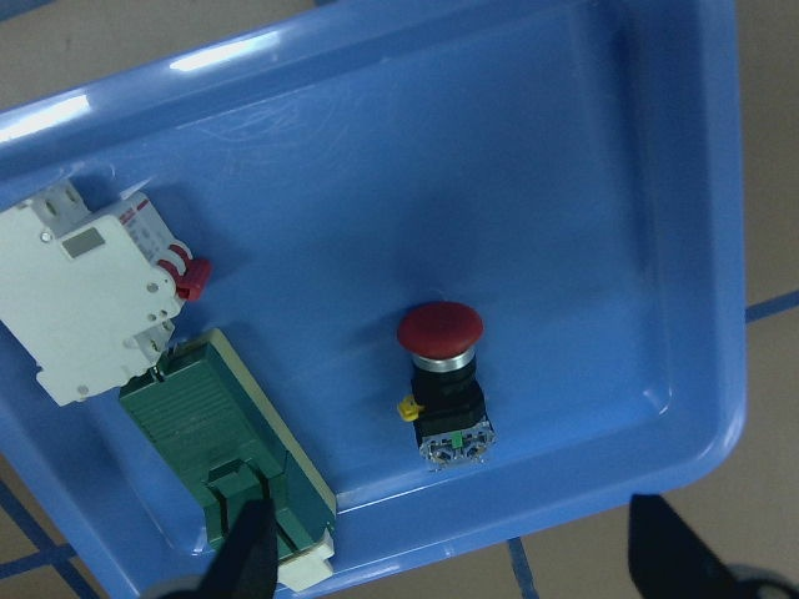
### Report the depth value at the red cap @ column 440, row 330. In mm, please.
Approximately 237 mm.

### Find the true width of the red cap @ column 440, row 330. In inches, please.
Probably around 1.4 in.

